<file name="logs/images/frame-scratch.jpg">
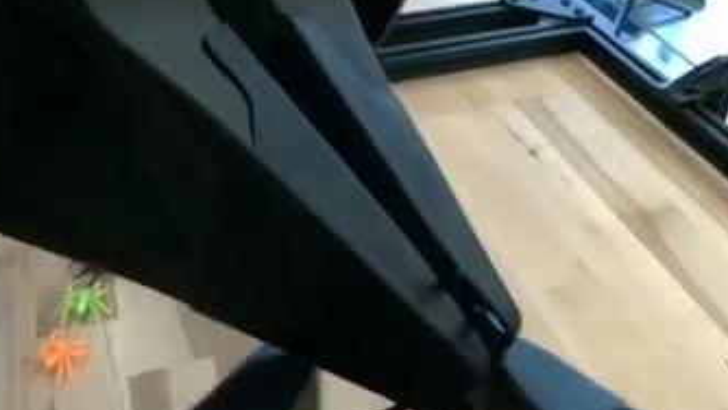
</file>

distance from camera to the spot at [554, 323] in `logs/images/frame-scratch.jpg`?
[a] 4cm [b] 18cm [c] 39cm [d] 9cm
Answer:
c
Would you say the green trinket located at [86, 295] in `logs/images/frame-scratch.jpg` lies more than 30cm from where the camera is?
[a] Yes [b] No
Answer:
a
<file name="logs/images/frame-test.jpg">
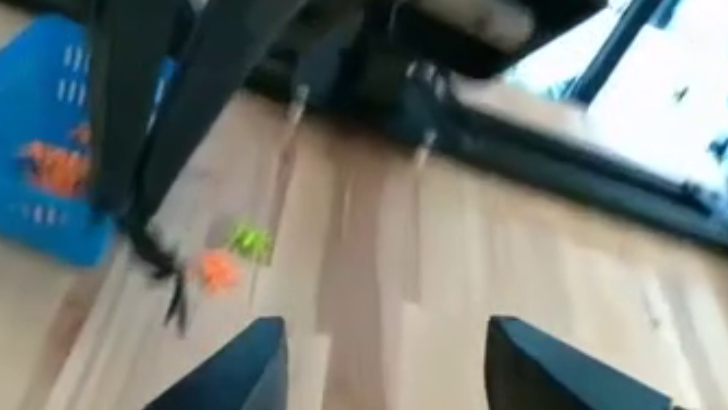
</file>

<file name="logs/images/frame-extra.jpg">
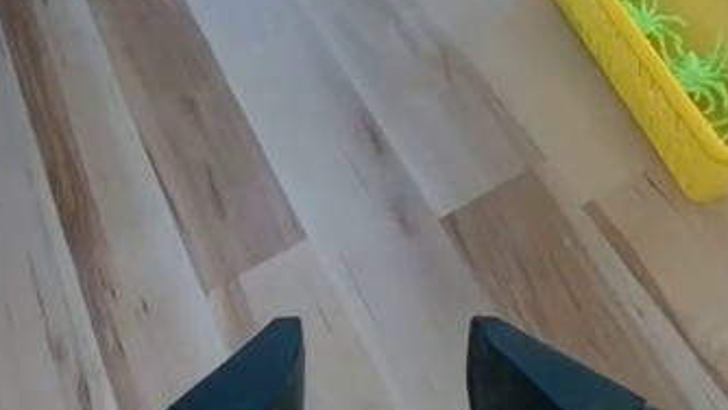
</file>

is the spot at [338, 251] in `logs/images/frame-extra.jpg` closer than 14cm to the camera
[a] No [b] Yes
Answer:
a
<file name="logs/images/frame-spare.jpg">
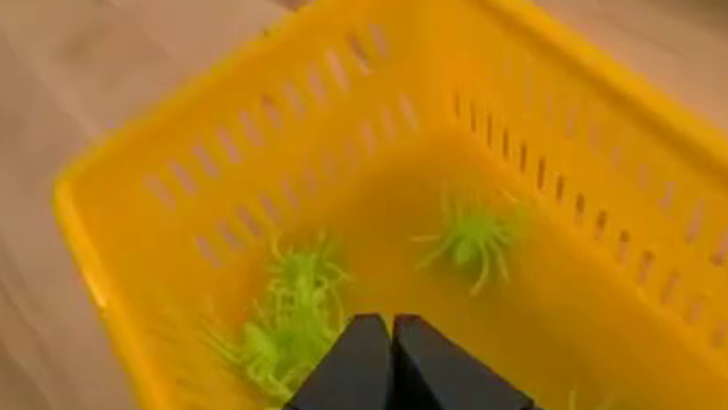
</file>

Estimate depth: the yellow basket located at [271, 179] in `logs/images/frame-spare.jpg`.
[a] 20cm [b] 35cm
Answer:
a
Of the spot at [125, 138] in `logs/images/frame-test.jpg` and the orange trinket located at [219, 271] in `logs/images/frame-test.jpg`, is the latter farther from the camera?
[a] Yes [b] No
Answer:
a
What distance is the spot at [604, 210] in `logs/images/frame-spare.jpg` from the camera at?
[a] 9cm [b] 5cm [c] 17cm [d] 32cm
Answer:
c
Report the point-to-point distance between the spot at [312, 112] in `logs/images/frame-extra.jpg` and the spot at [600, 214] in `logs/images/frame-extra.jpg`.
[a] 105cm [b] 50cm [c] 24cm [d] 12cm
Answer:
d
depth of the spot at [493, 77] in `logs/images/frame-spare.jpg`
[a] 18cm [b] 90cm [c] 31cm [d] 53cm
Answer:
a
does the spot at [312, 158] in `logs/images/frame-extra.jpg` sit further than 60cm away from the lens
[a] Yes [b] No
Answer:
b
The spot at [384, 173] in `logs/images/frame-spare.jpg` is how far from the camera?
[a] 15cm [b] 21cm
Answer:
b
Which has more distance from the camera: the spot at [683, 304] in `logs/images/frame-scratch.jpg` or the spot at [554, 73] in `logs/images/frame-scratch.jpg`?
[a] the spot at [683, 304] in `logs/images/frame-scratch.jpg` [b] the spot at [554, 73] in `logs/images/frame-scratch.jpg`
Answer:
b
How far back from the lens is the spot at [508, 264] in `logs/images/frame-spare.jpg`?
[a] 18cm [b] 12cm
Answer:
a
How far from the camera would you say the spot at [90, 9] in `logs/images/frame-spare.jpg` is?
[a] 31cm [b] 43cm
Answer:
a
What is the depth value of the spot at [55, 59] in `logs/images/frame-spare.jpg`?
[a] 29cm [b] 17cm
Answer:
a
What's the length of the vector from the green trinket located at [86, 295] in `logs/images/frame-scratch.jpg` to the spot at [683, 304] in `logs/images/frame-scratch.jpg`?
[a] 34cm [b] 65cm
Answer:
a
